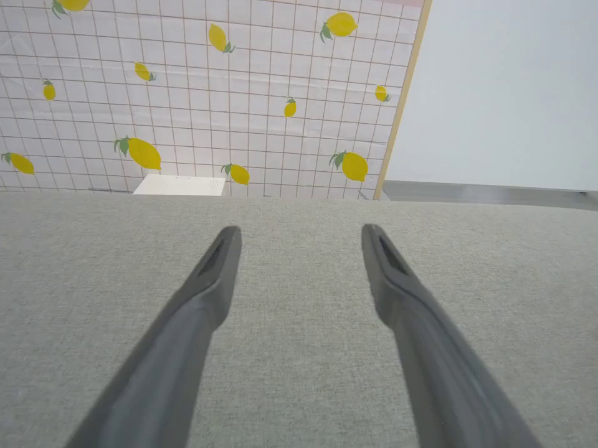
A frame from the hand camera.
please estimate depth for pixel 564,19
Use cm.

83.2

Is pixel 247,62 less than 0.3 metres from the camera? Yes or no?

no

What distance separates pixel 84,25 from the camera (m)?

0.592

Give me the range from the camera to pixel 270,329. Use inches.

8.3

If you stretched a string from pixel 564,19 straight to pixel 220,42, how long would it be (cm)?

95.6

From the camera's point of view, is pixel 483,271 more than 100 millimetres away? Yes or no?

yes

